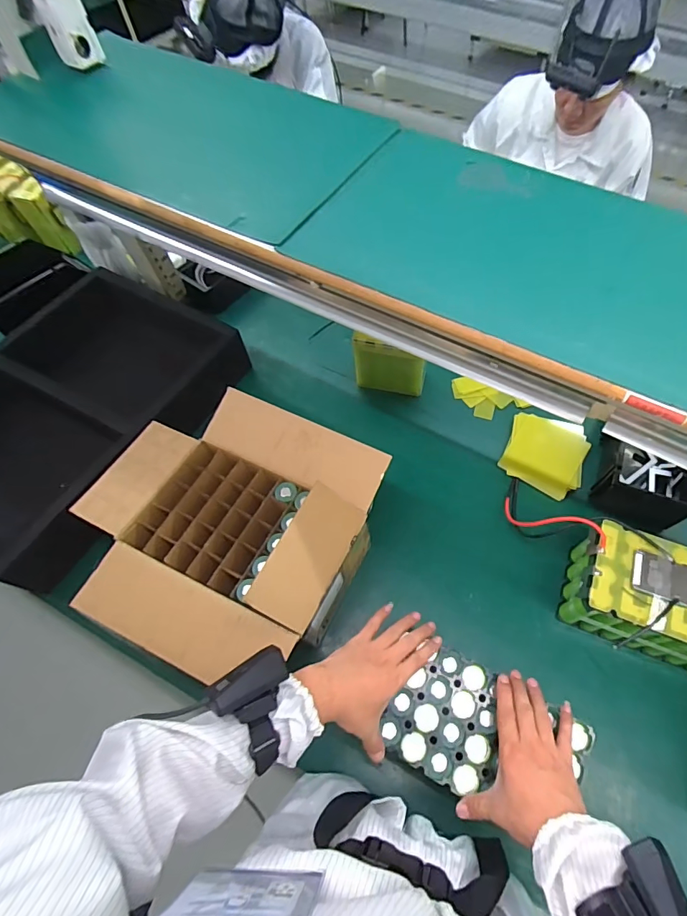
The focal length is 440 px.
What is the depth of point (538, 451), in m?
0.847
